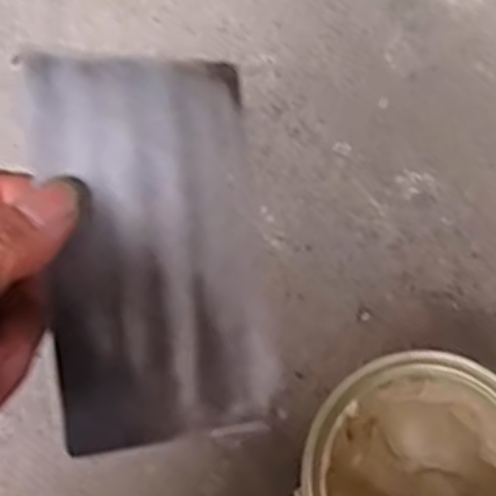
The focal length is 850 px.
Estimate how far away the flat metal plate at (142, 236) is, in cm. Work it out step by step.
Edge pixels: (127, 55), (175, 439)
True span ~ 13.6 cm
Apparent span = sqrt((175 - 127)**2 + (439 - 55)**2) = 387 px
Depth = focal length * true span / apparent span = 850 * 13.6 / 387 = 29.9 cm
